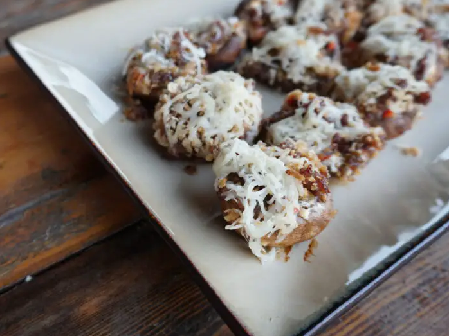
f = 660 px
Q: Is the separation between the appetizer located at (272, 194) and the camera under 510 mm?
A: yes
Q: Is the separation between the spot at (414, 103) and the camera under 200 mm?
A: no
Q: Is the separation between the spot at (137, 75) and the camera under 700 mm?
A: yes
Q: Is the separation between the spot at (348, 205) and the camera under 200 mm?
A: no
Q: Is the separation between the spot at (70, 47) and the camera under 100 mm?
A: no
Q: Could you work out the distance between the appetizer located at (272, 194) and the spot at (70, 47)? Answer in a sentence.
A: A straight line from the appetizer located at (272, 194) to the spot at (70, 47) would be 12.6 cm long.
